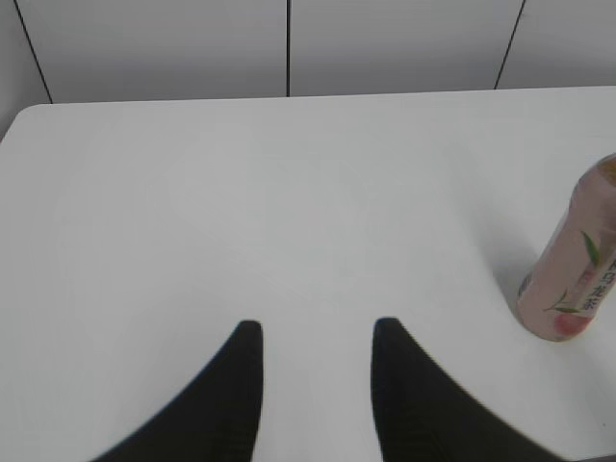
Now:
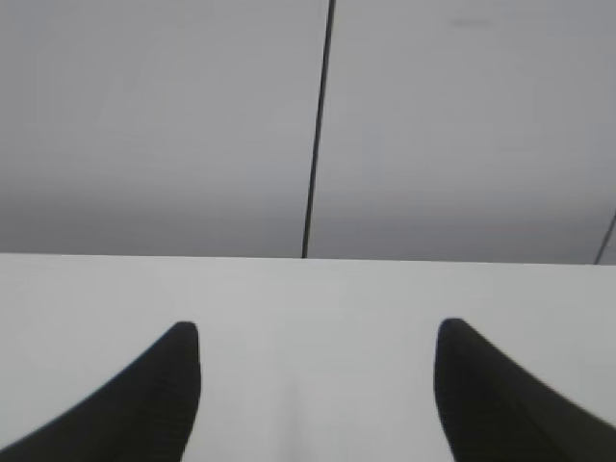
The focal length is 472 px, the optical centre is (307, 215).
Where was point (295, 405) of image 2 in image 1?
[295, 175]
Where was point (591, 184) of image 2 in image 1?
[499, 43]
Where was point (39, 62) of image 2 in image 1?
out of view
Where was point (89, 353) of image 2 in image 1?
[186, 156]
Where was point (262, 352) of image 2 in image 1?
[276, 154]
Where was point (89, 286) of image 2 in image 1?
[173, 124]
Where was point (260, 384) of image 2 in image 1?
[276, 167]
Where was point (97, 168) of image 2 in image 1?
[157, 50]
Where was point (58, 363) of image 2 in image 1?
[171, 160]
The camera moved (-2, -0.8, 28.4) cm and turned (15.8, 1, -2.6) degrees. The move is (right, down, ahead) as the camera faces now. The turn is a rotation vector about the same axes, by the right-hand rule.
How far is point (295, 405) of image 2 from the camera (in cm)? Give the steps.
In image 1: (295, 175)
Lens distortion: small
Without the rotation = (295, 175) rotated by (-15.8, -1, 2.6) degrees = (285, 306)
Disparity in y = 306 − 405 = -99 px
Pixels from centre = 306 − 215 = 91 px
Depth = (focal length × move down − pixels from centre × move ahead) ÷ disparity = (472 × (-0.8) − 91 × 28.4) ÷ (-99) = (-377.6 − 2584.4) ÷ (-99) = -2962 ÷ (-99) = 29.9 cm
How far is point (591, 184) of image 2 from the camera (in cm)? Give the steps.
In image 1: (499, 43)
Lens distortion: small
Without the rotation = (499, 43) rotated by (-15.8, -1, 2.6) degrees = (483, 189)
Disparity in x = 483 − 591 = -108 px
Pixels from centre = 483 − 307 = 176 px
Depth = (focal length × move right − pixels from centre × move ahead) ÷ disparity = (472 × (-2) − 176 × 28.4) ÷ (-108) = (-944 − 4998.4) ÷ (-108) = -5942.4 ÷ (-108) = 55.0 cm
